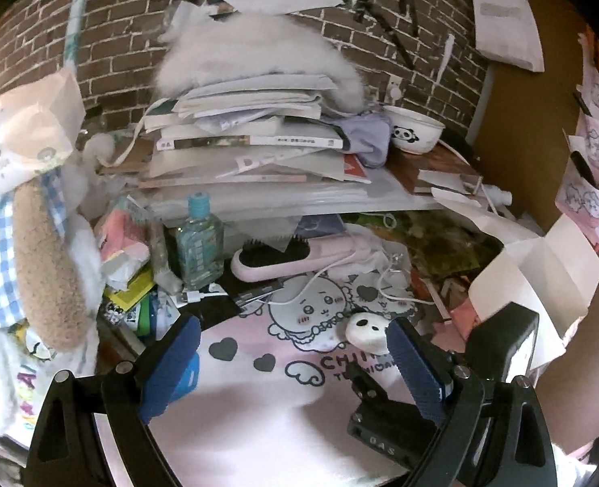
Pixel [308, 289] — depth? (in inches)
About 11.8 inches from the camera.

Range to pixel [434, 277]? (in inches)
Pixel [434, 277] sits about 13.9 inches away.

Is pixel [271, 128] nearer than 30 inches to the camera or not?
yes

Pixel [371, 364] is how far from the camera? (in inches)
Close to 9.3 inches.

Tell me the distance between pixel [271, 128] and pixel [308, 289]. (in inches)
About 8.2 inches apart.

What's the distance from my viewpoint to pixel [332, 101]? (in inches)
15.1 inches, roughly.

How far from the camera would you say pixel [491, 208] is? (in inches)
Looks like 14.1 inches.

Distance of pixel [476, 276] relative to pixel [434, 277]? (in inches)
3.4 inches

